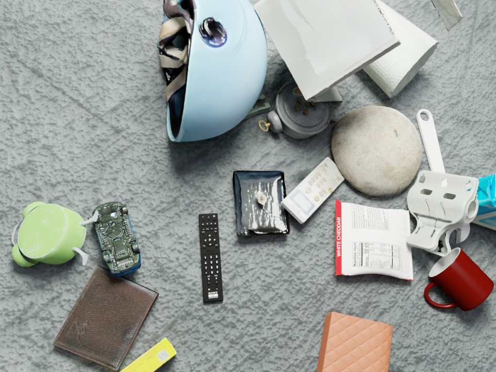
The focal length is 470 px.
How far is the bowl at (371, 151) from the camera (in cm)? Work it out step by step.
Endpoints: (331, 150), (423, 150)
Actual size ≈ 16.5 cm
Size in the image = 423 - 331 = 92 px
Depth = focal length * actual size / size in the image = 470 * 16.5 / 92 = 84.3 cm
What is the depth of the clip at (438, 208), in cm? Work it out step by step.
Endpoints: (442, 172), (442, 256)
Actual size ≈ 14.7 cm
Size in the image = 256 - 172 = 84 px
Depth = focal length * actual size / size in the image = 470 * 14.7 / 84 = 82.2 cm
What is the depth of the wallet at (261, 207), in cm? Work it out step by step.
Endpoints: (261, 171), (261, 234)
Actual size ≈ 10.6 cm
Size in the image = 234 - 171 = 63 px
Depth = focal length * actual size / size in the image = 470 * 10.6 / 63 = 79.1 cm
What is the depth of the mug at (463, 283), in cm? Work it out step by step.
Endpoints: (429, 304), (474, 262)
Actual size ≈ 10.7 cm
Size in the image = sqrt((474 - 429)^2 + (304 - 262)^2) = 62 px
Depth = focal length * actual size / size in the image = 470 * 10.7 / 62 = 81.1 cm
